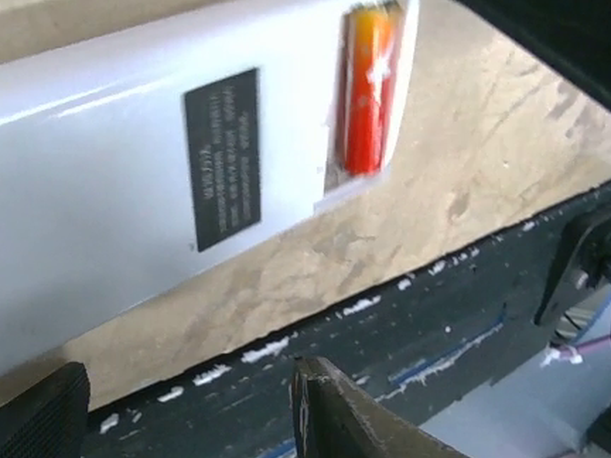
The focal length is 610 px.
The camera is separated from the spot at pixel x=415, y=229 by 229 mm.
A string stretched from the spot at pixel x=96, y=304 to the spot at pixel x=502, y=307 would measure 258 mm.
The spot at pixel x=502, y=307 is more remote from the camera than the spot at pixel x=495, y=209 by 60 mm.
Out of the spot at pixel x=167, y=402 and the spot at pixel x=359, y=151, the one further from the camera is the spot at pixel x=167, y=402.
